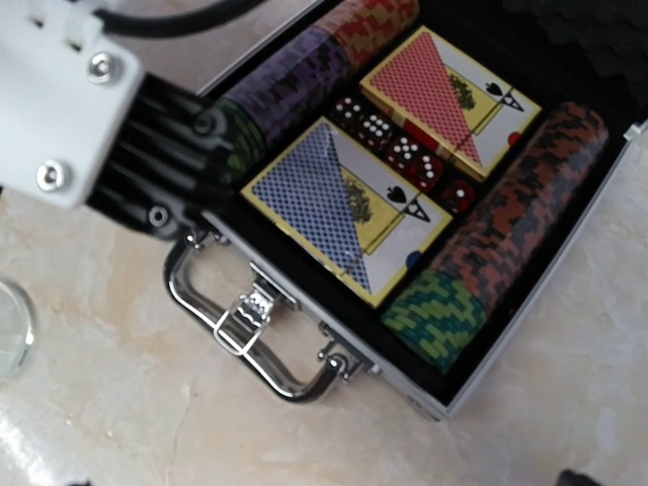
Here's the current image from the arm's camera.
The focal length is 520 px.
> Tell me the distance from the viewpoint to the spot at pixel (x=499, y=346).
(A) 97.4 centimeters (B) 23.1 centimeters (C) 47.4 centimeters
B
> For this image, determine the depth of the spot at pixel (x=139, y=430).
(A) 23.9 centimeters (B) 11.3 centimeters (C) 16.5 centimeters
A
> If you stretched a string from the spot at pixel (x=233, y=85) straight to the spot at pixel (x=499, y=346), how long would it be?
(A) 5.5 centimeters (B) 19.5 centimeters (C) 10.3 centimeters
B
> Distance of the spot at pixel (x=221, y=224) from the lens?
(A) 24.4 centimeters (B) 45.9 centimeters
A
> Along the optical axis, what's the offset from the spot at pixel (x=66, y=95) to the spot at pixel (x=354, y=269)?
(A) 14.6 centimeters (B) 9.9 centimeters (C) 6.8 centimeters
A
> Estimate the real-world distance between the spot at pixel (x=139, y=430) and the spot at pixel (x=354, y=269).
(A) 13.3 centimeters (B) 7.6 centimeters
A
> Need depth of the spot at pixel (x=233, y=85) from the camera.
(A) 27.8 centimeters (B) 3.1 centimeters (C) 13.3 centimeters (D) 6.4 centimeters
A
